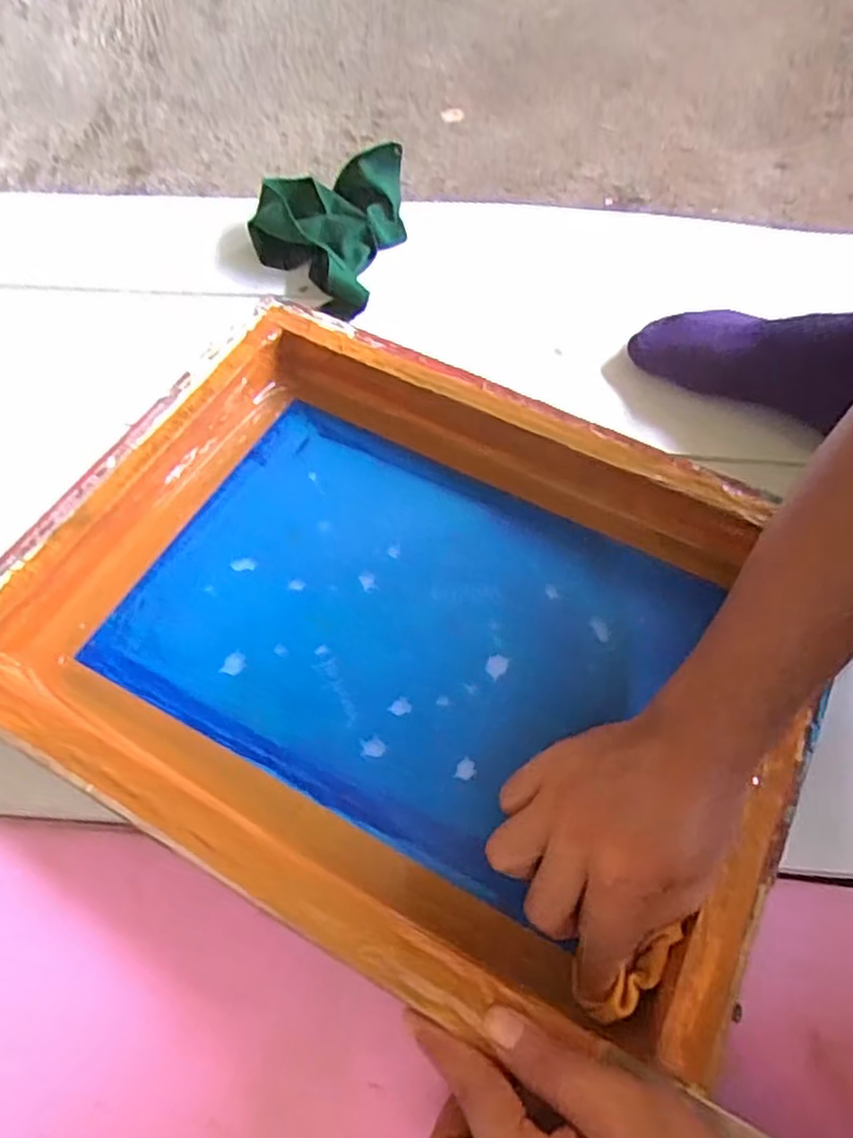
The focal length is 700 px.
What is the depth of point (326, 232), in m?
0.613
